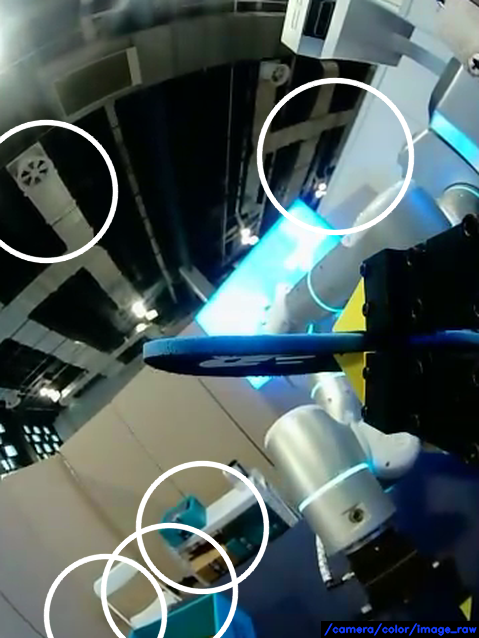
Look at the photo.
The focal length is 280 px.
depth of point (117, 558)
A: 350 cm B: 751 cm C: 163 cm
C
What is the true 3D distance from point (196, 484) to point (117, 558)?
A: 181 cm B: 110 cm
B
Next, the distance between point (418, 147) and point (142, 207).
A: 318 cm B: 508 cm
B
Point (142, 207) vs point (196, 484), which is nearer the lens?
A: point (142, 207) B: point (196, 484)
B
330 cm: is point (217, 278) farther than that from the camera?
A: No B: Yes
B
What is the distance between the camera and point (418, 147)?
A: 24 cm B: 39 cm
B
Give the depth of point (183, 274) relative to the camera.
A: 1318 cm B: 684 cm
B
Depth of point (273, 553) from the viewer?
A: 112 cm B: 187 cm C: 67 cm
C
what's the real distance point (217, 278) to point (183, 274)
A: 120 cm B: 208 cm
A
